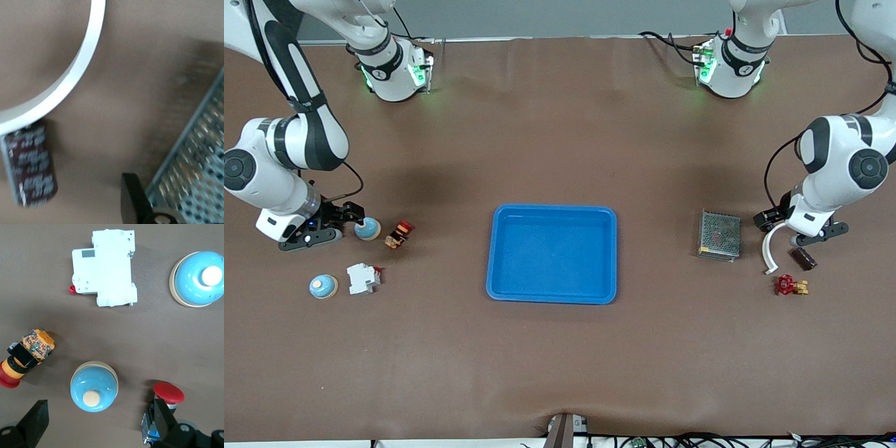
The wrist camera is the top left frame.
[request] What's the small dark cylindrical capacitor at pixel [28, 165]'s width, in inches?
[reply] Approximately 1.1 inches.
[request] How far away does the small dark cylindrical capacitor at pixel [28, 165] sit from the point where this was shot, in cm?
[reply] 18.6 centimetres from the camera.
